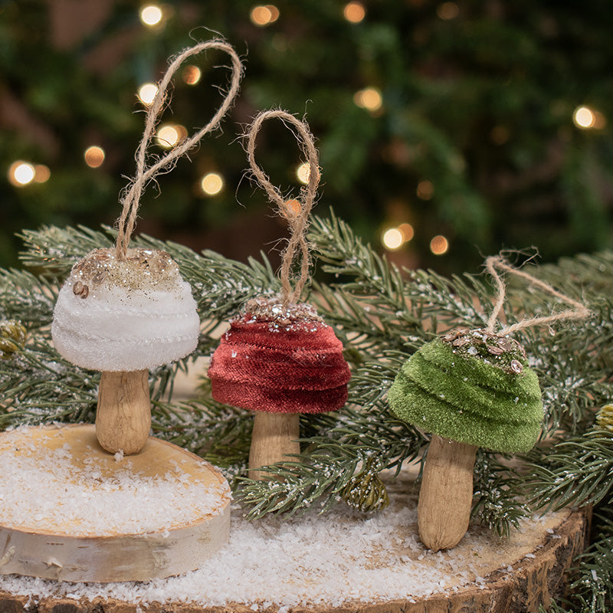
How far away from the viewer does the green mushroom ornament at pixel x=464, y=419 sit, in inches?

That's 15.1 in.

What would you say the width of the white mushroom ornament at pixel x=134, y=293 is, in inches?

The white mushroom ornament at pixel x=134, y=293: about 2.0 in.

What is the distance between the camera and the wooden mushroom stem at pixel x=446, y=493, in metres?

Roughly 0.401 m.

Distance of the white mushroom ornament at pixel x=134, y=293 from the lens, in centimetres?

Approximately 39.4 cm.

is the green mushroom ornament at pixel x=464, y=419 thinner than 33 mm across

No.

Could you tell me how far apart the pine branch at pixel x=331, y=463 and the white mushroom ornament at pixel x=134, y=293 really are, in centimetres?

Looks like 10.8 cm.

